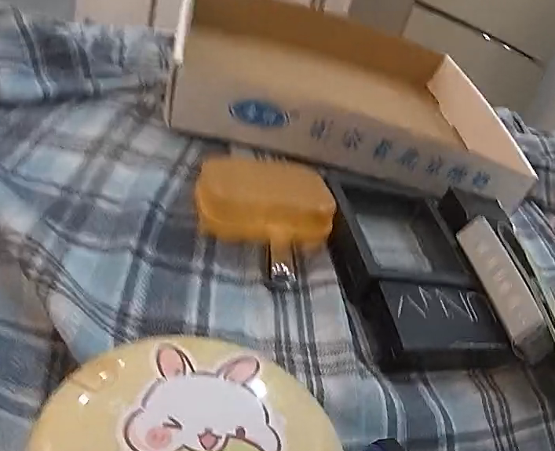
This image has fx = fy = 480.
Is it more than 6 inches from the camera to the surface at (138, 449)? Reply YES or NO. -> NO.
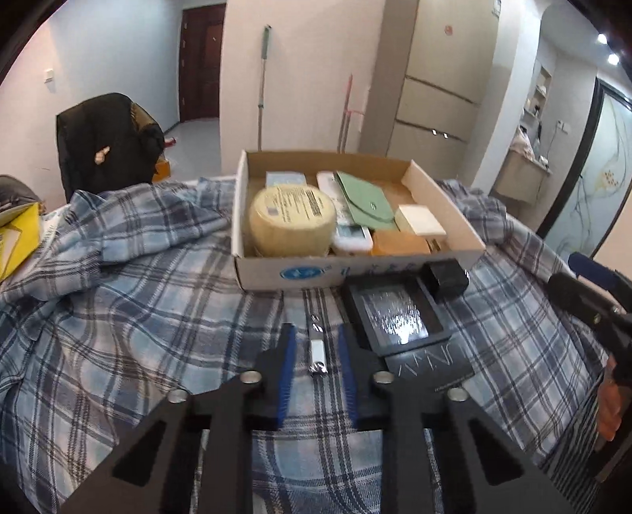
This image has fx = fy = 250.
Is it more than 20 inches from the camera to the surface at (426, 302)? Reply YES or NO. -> NO.
